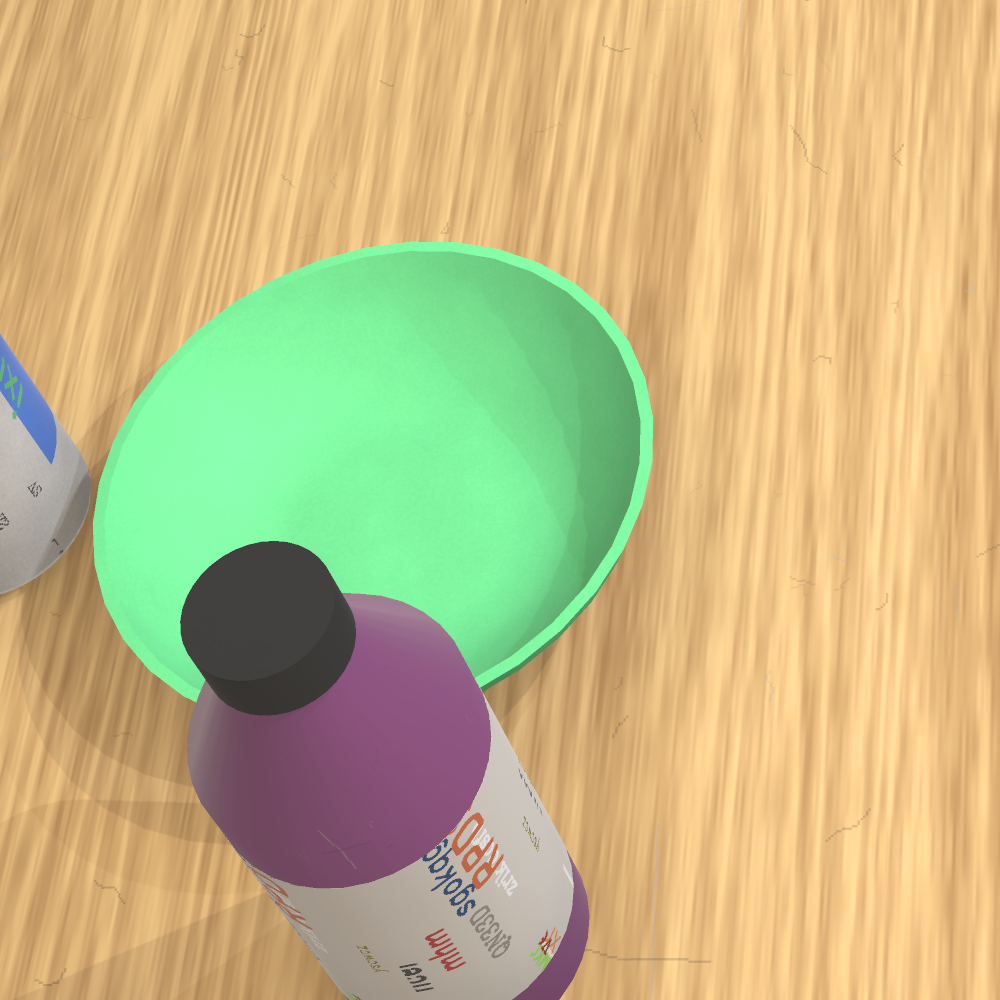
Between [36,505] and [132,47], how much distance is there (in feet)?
0.585

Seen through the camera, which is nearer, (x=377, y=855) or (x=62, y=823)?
(x=377, y=855)

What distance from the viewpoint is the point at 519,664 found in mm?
626

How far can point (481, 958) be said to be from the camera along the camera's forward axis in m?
0.581

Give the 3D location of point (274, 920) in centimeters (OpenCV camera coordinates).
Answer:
(-5.1, 9.6, 64.2)

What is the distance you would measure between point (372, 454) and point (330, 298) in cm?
4.1

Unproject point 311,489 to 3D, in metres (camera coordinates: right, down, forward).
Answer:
(-0.047, -0.003, 0.703)

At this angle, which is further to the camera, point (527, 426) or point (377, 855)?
point (527, 426)

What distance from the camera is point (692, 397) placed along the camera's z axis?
2.274ft

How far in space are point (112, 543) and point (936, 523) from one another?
0.196 metres

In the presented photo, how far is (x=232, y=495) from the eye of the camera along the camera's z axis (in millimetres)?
703

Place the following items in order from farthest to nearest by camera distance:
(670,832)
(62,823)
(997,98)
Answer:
(997,98) → (62,823) → (670,832)

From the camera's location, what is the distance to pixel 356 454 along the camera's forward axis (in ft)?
2.315

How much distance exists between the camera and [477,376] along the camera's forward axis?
70.4 cm

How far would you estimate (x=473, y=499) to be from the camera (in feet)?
2.258

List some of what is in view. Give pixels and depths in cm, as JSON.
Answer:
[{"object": "bowl", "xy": [387, 450], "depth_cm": 70.4}]

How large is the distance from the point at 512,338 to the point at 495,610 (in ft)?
0.239

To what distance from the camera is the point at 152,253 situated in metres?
0.768
